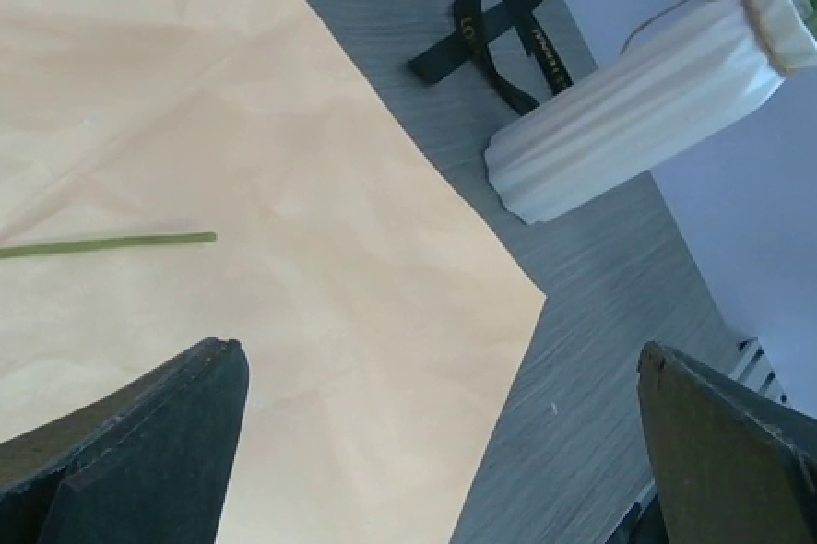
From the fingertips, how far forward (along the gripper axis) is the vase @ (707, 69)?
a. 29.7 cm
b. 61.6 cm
a
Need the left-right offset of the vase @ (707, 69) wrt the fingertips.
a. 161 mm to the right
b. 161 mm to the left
a
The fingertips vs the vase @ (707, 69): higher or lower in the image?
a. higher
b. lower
b
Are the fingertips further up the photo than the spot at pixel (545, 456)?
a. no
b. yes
b
